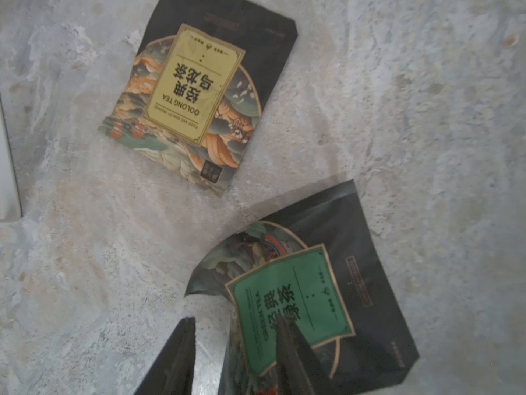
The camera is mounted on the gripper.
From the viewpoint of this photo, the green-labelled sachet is 10.9 centimetres away.
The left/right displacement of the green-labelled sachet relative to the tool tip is 2.7 centimetres to the right.
